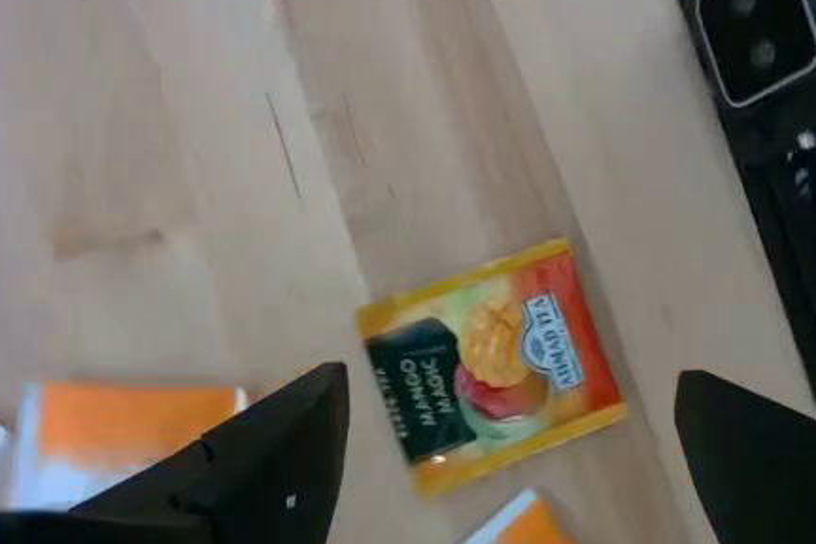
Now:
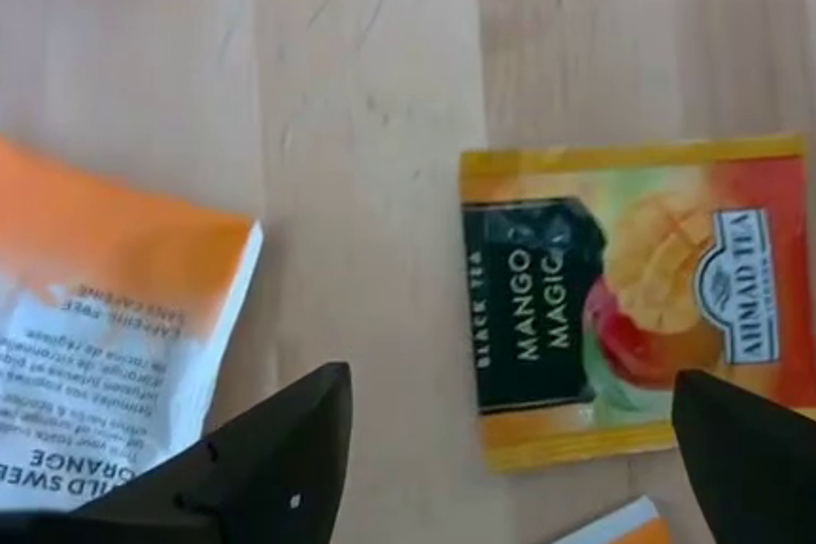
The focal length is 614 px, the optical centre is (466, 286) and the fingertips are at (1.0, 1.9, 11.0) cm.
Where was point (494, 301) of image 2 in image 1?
[399, 394]
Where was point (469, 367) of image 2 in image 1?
[395, 439]
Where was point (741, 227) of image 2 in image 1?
[540, 307]
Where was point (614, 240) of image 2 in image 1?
[463, 337]
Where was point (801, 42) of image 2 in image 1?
[553, 177]
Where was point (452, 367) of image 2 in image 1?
[384, 442]
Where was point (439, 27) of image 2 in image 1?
[321, 233]
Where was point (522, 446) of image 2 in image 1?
[441, 478]
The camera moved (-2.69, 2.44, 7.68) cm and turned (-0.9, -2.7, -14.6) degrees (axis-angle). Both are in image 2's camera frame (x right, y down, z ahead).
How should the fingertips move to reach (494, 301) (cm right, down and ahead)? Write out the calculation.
Same point in image 1: (399, 394)
Lens distortion: small
Corrected for the turn = (399, 394) rotated by (0.9, 2.7, 14.6) degrees = (404, 367)
Parallax in x = 404 - 494 = -90 px
Pixels from centre = 404 - 466 = -62 px
Depth = (focal length × move right - pixels from centre × move ahead) / parallax = (614 × (-2.69) - (-62) × 7.68) / (-90) = (-1651.66 - (-476.16)) / (-90) = -1175.5 / (-90) = 13.1 cm
Right of the camera = (x - centre x) × depth / focal length = (494 - 466) × 13.1 / 614 = 0.6 cm
Down from the camera = (y - centre y) × depth / focal length = (301 - 286) × 13.1 / 614 = 0.3 cm
From the fingertips = (right, down, depth) - fingertips = (0.6, 0.3, 13.1) - (1.0, 1.9, 11.0) = (-0.4, -1.6, 2.1) cm
Between the fingers? no
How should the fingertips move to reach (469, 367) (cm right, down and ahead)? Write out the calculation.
Same point in image 1: (395, 439)
Lens distortion: small
Corrected for the turn = (395, 439) rotated by (0.9, 2.7, 14.6) degrees = (389, 409)
Parallax in x = 389 - 469 = -80 px
Pixels from centre = 389 - 466 = -77 px
Depth = (focal length × move right - pixels from centre × move ahead) / parallax = (614 × (-2.69) - (-77) × 7.68) / (-80) = (-1651.66 - (-591.36)) / (-80) = -1060.3 / (-80) = 13.3 cm
Right of the camera = (x - centre x) × depth / focal length = (469 - 466) × 13.3 / 614 = 0.1 cm
Down from the camera = (y - centre y) × depth / focal length = (367 - 286) × 13.3 / 614 = 1.8 cm
From the fingertips = (right, down, depth) - fingertips = (0.1, 1.8, 13.3) - (1.0, 1.9, 11.0) = (-0.9, -0.1, 2.3) cm
Between the fingers? no
